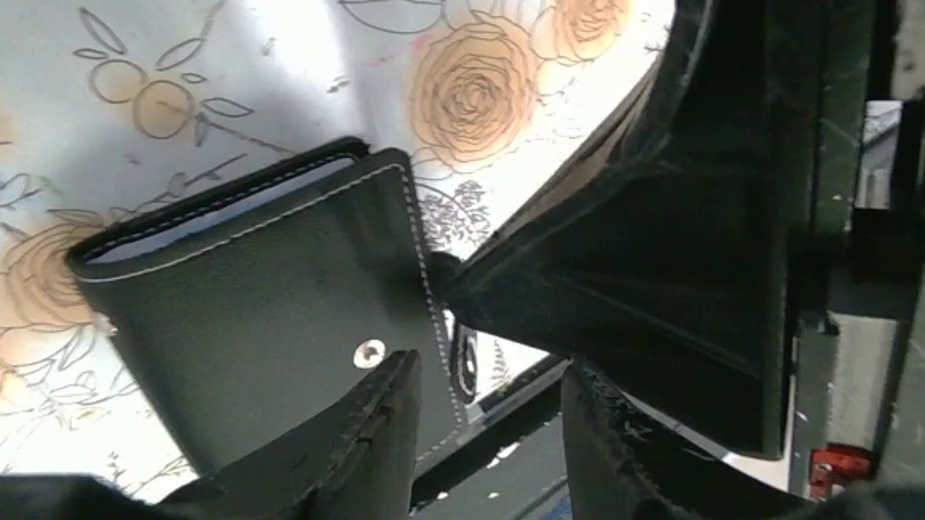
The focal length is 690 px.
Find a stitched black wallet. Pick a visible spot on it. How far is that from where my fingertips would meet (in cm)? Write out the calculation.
Where the fingertips would meet: at (487, 366), depth: about 14.9 cm
Stitched black wallet: at (257, 287), depth: about 15.8 cm
Forward = object depth - fingertip depth = 15.8 - 14.9 = 0.9 cm
Right of the fingertips: about -5.3 cm
Down from the fingertips: about -1.7 cm
Straight-line distance = sqrt(forward^2 + right^2 + down^2) = sqrt(0.9^2 + (-5.3)^2 + (-1.7)^2) = 5.6 cm
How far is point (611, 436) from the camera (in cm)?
9.6
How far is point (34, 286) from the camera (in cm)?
14.9
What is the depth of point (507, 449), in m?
0.271
